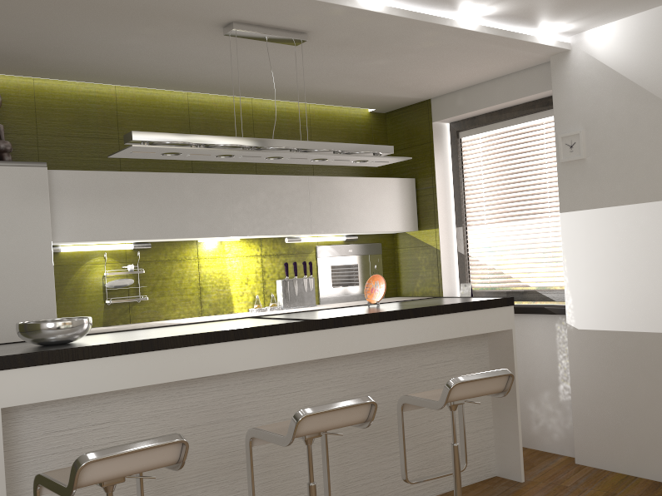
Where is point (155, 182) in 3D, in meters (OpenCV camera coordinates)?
(-1.13, -0.42, 4.76)

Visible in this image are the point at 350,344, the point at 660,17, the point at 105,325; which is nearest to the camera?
the point at 350,344

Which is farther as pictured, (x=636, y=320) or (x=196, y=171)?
(x=196, y=171)

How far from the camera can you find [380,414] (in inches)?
162

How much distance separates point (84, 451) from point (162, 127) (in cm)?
264

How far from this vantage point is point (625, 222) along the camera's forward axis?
14.5 ft

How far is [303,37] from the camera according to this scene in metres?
4.03

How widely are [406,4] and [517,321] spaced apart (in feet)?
8.01

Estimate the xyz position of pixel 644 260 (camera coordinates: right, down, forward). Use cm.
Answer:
(185, 7, 433)

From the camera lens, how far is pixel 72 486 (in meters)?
2.33

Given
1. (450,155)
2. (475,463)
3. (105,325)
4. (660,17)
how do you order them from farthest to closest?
(450,155), (105,325), (475,463), (660,17)

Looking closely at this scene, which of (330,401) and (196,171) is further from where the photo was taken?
(196,171)

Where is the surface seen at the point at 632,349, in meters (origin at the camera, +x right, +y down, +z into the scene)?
(1.82, 0.62, 4.41)

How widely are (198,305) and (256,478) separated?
1868 millimetres

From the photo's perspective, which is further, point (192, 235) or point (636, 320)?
point (192, 235)

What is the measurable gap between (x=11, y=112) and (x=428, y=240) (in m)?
3.19

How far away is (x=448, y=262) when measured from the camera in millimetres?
5932

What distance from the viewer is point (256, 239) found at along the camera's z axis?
18.2ft

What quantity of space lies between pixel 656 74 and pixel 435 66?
137cm

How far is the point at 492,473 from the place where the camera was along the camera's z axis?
181 inches

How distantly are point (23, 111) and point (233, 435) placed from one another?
252 cm

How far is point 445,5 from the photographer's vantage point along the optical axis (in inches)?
157

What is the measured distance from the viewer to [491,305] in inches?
172
